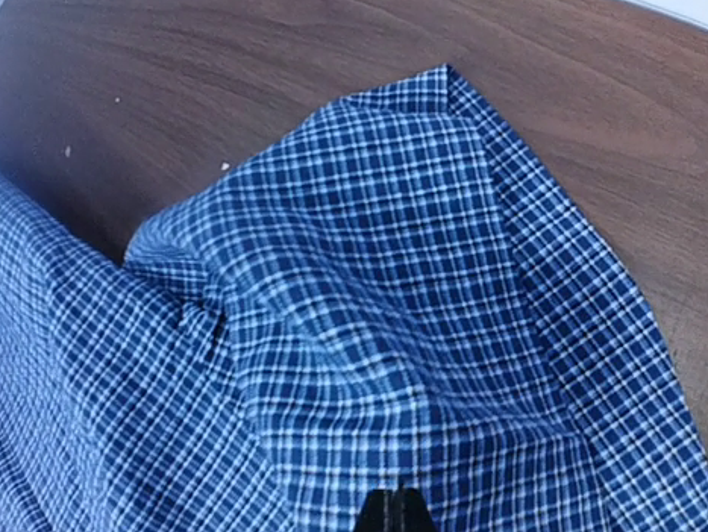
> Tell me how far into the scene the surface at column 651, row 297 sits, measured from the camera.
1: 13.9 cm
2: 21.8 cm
1
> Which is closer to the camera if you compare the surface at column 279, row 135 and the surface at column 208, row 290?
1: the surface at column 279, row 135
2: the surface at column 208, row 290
2
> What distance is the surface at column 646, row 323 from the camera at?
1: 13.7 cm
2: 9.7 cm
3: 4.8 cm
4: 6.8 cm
1
